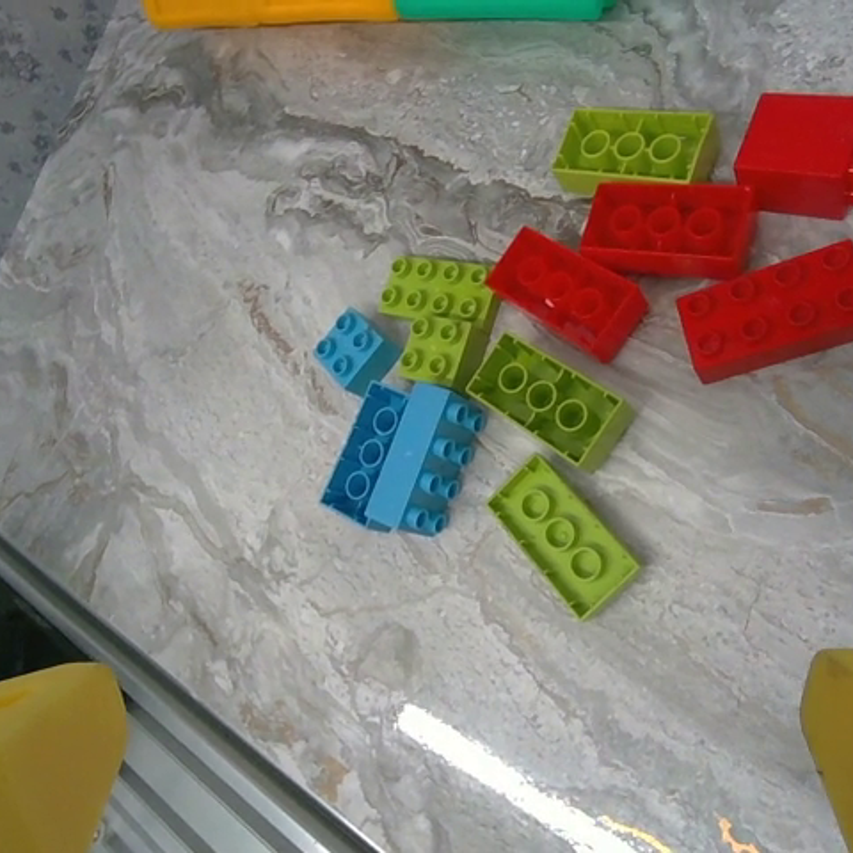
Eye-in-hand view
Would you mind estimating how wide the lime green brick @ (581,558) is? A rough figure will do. Approximately 31 millimetres.
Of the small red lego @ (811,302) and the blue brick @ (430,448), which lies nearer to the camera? The small red lego is nearer.
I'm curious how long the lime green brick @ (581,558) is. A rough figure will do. Maybe 64 millimetres.
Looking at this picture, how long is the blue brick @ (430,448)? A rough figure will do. That's around 61 millimetres.
